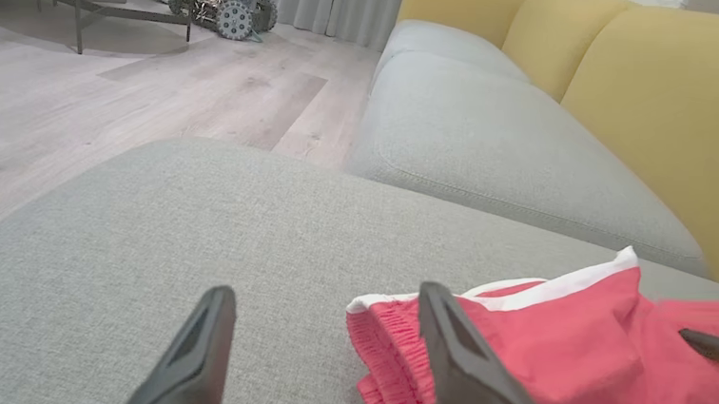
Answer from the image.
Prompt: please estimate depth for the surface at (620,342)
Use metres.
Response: 0.271 metres

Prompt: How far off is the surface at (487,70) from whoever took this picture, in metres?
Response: 1.656 metres

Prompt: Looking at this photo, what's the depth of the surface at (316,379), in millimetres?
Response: 249 millimetres

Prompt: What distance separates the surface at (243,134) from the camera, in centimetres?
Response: 152.4 centimetres

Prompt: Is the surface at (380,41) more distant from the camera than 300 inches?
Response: no

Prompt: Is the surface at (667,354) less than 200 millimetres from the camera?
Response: no

